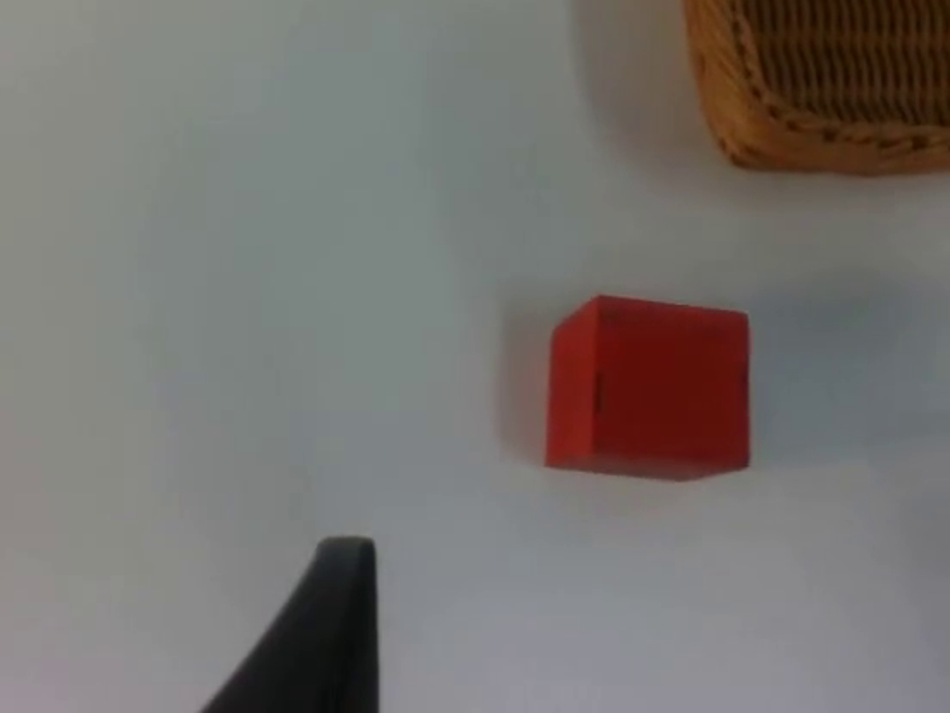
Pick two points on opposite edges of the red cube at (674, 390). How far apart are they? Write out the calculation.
True size ~ 6.7 cm
Edges: (548, 380), (749, 396)
Size in pixels = sqrt((749 - 548)**2 + (396 - 380)**2) = 202 px
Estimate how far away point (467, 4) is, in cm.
39.1
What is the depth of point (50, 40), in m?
0.362
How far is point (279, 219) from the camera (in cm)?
36.0
